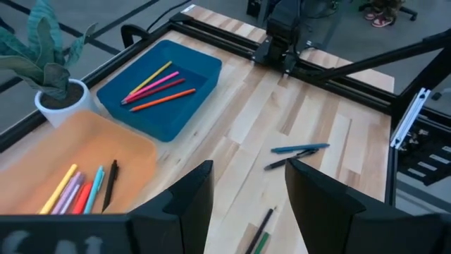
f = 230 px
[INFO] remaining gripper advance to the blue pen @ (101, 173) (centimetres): 28.4
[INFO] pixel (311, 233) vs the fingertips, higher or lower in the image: lower
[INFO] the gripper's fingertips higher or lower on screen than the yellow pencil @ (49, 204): higher
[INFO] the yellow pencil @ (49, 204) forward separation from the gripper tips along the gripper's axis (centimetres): 22.5
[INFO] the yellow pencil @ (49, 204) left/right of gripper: left
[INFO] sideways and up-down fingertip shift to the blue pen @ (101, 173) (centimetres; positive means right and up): (-25.5, -17.3)
